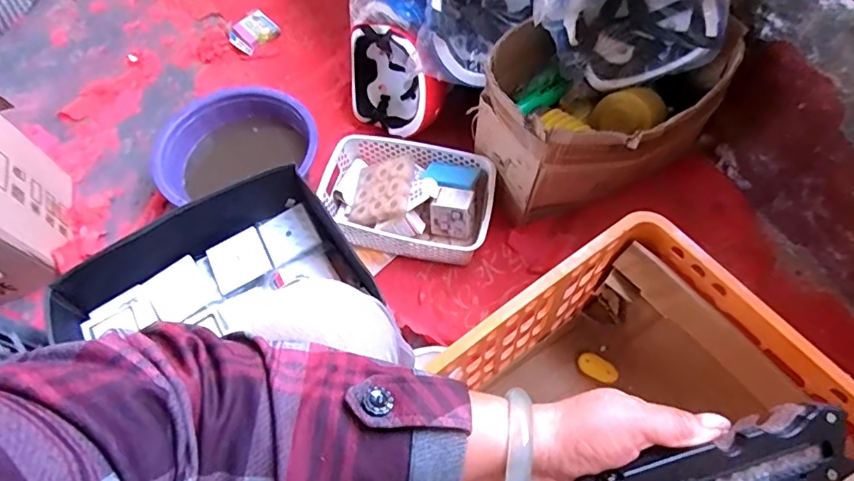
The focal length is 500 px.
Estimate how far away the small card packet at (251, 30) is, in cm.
120.7
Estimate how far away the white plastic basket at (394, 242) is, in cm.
90.7
